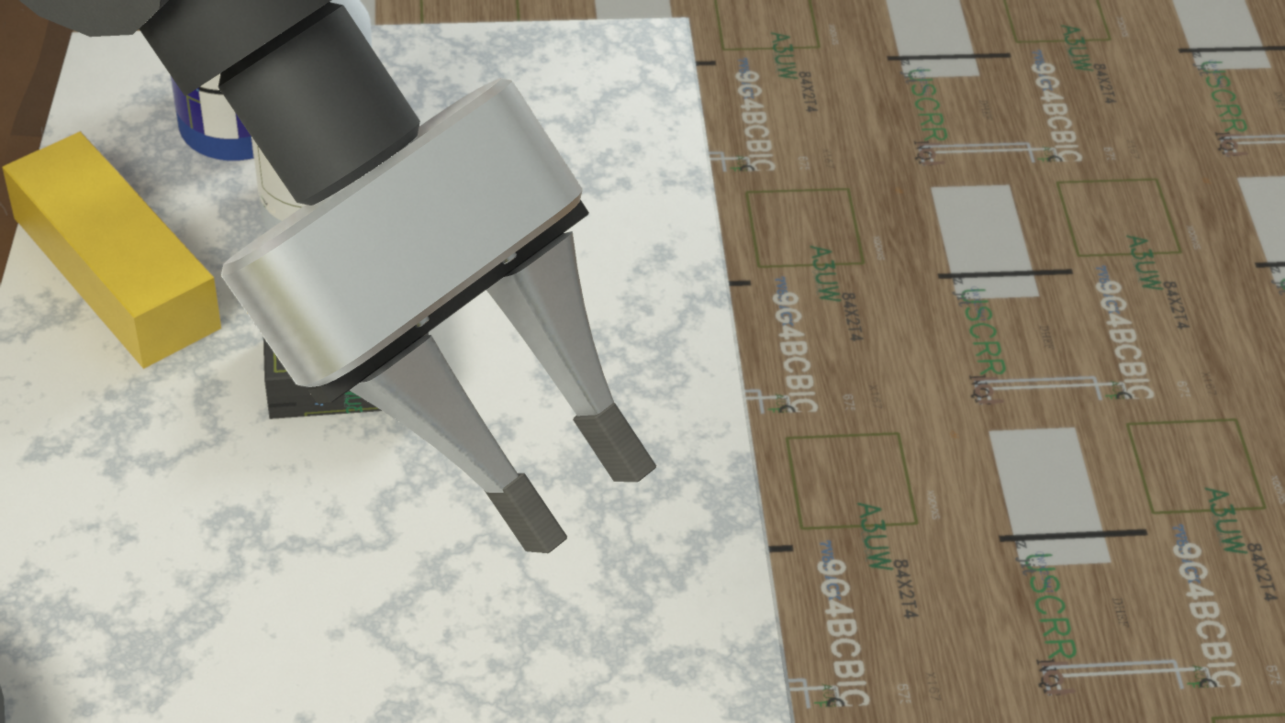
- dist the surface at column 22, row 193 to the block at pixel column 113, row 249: 6.0 centimetres
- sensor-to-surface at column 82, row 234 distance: 102.1 centimetres
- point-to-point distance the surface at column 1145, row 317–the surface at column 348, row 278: 156.5 centimetres
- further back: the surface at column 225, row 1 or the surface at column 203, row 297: The surface at column 203, row 297
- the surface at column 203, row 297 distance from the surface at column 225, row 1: 38.2 centimetres
